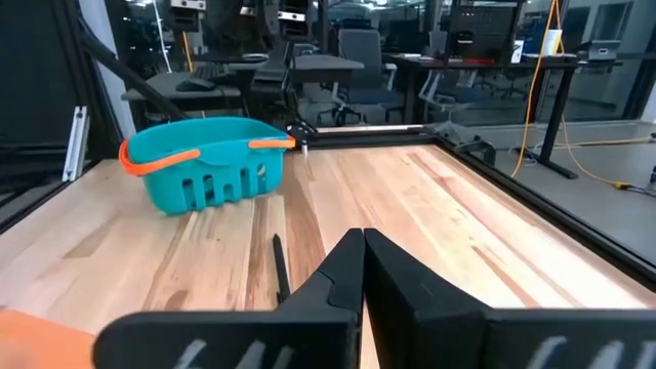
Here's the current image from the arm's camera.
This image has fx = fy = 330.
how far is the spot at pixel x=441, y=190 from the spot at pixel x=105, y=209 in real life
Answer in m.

0.52 m

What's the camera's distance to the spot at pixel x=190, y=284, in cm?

34 cm

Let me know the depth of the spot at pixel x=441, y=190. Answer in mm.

558 mm

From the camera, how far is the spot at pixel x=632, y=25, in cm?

404 cm

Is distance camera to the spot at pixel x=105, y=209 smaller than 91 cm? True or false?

True

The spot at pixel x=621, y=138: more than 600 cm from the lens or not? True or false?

False

